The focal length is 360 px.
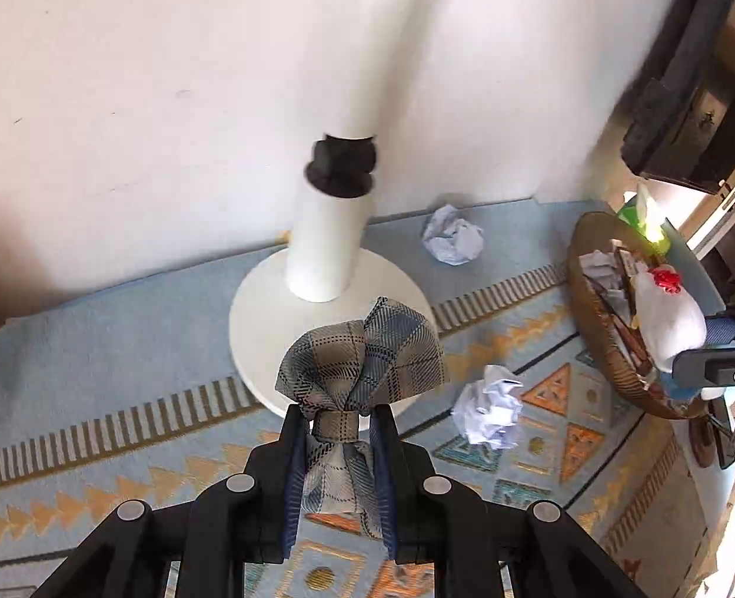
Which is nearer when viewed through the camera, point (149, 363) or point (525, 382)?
point (149, 363)

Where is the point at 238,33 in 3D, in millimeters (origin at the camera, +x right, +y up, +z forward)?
(-66, 147, 150)

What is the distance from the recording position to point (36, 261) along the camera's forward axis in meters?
0.189

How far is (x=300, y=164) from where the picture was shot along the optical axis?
0.253 m

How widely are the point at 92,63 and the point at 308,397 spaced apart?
0.201 meters

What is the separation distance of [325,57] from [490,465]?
319 millimetres

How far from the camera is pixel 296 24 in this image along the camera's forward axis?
0.160 meters

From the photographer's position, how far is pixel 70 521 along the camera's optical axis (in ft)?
0.507

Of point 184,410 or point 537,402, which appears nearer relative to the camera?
point 184,410

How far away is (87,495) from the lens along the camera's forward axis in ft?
0.561

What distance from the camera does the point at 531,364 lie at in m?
0.331

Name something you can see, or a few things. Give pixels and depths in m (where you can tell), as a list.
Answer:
- patterned blue rug [106, 376]: 0.223 m
- grey plaid bow tie [361, 367]
- round woven basket [584, 293]: 0.327 m

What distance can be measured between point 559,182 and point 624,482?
1.233 feet

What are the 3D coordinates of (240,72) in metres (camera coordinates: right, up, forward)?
(-0.070, 0.133, 0.173)

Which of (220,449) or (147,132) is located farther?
(220,449)

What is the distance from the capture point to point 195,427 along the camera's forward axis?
22.6 cm

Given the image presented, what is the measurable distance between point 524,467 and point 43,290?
1.431 feet

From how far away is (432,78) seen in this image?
0.230 metres
